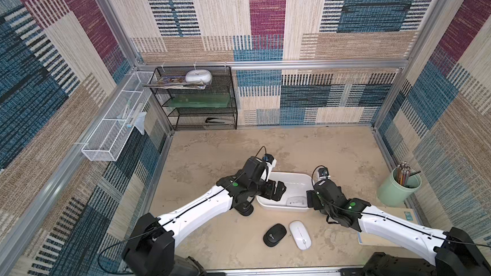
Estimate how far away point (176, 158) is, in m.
1.107
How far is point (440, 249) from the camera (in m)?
0.431
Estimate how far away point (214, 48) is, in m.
0.913
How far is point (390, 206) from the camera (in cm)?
92.8
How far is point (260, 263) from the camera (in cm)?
79.5
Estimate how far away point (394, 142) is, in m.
1.117
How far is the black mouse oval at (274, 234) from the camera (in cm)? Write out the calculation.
Endpoints: (265, 245), (282, 224)
True size ≈ 10.3 cm
Size in the image = √((282 − 265)² + (245 − 224)²) = 27 px
Focal length ≈ 220 px
Distance from the camera = focal length × true size / size in the image = 220 × 10.3 / 27 = 83.9 cm
